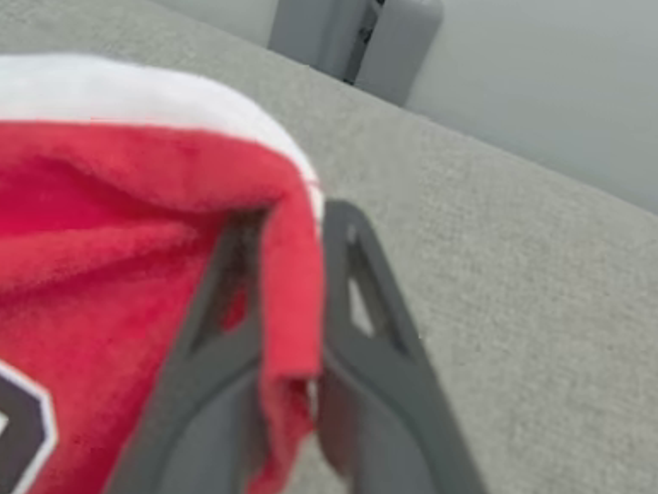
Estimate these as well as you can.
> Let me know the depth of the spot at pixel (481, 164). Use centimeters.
29.2 cm.
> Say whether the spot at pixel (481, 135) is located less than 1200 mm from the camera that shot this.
Yep.
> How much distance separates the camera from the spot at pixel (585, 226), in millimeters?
283 mm.
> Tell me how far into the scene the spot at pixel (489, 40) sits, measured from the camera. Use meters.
0.549 m.
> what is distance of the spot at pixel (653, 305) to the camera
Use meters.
0.263 m.
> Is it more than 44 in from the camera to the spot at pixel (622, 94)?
Nope.
